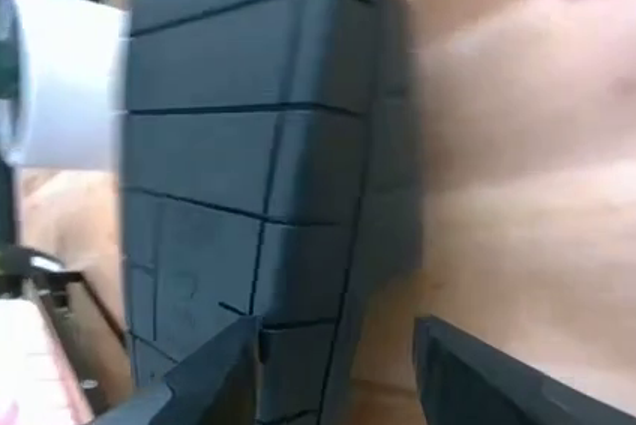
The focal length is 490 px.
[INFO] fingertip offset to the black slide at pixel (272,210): Left by 1.6 centimeters, up by 2.3 centimeters, forward by 2.0 centimeters.
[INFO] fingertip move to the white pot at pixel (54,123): Left by 13.3 centimeters, up by 3.1 centimeters, forward by 15.6 centimeters.
